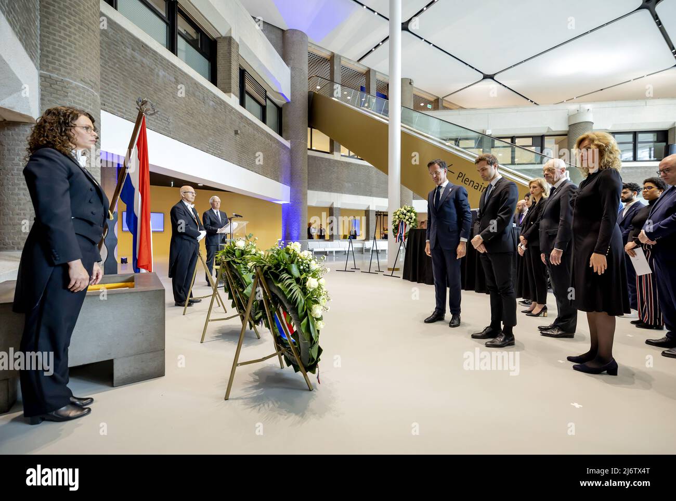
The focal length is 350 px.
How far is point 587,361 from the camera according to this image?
9.55 ft

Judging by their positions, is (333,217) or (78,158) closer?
(78,158)

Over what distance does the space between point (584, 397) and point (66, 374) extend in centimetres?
330

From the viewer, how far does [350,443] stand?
1.81 meters

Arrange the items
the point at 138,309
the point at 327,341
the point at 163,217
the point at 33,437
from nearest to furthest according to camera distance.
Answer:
the point at 33,437 → the point at 138,309 → the point at 327,341 → the point at 163,217

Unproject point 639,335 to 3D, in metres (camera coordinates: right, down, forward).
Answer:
(3.44, 0.97, 3.96)

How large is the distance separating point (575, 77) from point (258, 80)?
15.0 m

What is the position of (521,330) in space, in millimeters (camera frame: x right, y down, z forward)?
(2155, 941, 4074)

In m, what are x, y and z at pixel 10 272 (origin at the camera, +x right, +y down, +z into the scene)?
(-2.99, 0.20, 3.17)

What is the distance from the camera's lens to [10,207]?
4.54m

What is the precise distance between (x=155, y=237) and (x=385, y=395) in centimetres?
1229

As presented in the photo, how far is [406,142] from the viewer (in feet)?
35.0

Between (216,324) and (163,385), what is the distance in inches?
69.7

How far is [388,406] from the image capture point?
2232 millimetres

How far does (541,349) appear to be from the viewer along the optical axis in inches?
132

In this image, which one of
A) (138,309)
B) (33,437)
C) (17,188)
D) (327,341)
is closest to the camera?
(33,437)

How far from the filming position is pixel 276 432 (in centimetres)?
192

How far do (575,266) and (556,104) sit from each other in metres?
20.0

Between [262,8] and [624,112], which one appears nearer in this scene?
[262,8]

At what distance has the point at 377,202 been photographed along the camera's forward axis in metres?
18.9

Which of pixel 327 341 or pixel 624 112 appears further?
pixel 624 112

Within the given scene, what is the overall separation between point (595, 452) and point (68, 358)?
3033mm

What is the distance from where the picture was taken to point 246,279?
3.28 meters
